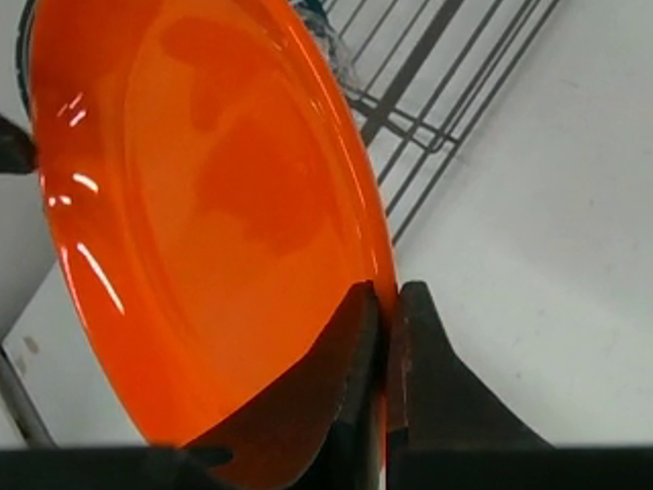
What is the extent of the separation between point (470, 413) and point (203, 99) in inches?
5.16

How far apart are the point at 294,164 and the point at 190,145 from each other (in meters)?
0.040

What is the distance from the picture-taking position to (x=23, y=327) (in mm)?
772

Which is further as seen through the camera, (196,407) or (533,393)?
(533,393)

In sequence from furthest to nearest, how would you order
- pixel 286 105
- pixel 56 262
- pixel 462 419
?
pixel 56 262 → pixel 286 105 → pixel 462 419

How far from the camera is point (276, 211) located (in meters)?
0.187

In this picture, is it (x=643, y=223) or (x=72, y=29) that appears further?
(x=643, y=223)

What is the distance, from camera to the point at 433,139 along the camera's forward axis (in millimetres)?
489

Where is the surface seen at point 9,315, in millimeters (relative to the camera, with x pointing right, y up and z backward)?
(-310, -68, -838)

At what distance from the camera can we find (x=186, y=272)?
0.221 m

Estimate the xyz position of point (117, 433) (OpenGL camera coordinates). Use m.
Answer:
(-0.152, -0.138, -0.624)

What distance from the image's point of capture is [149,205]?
0.744 ft

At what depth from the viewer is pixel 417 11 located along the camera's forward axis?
0.578 m

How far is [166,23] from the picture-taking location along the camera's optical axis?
194 mm

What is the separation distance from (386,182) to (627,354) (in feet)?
0.676

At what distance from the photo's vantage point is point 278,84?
0.173 m

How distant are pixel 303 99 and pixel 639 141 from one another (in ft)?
1.016

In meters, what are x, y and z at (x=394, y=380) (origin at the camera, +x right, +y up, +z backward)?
(0.008, -0.016, -0.099)

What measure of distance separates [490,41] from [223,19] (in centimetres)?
37.6

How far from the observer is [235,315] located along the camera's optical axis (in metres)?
0.208

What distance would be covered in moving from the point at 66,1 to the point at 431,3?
407 millimetres

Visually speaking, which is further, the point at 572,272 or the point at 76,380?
the point at 76,380

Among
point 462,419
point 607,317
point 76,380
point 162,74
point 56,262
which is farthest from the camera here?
point 56,262
